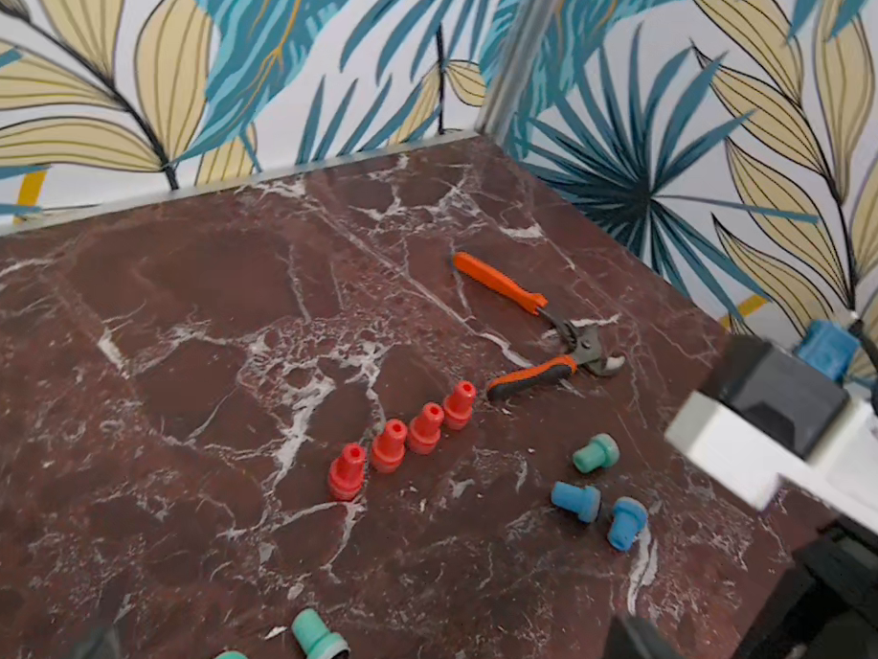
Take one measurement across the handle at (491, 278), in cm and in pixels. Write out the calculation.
Real size ~ 11.0 cm
Edge pixels: (453, 257), (543, 308)
Size in pixels = sqrt((543 - 453)**2 + (308 - 257)**2) = 103 px
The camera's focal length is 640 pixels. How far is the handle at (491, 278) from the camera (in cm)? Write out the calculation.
Distance from the camera = focal length * real size / size in pixels = 640 * 11.0 / 103 = 68.3 cm
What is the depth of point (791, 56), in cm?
71.8
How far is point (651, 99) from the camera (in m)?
0.850
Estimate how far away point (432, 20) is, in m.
0.839
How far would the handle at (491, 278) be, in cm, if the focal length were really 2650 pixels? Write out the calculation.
Distance from the camera = focal length * real size / size in pixels = 2650 * 11.0 / 103 = 283.0 cm
